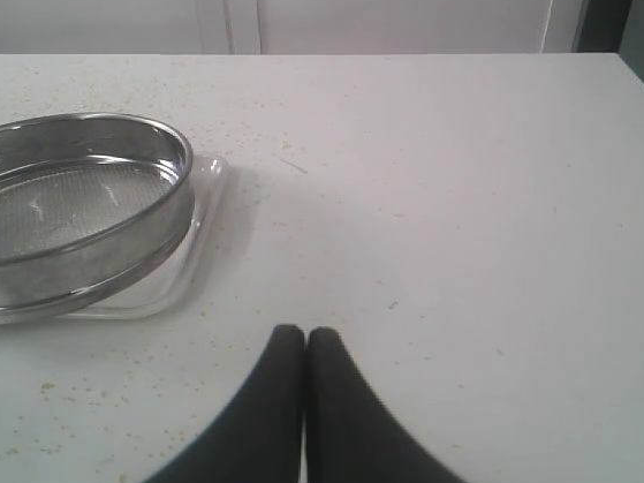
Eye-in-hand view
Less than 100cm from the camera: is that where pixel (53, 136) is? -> yes
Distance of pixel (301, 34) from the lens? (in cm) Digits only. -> 100.6
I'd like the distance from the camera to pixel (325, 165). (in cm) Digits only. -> 49.5
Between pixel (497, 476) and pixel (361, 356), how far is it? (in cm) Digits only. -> 9.2
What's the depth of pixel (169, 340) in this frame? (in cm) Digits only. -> 34.1
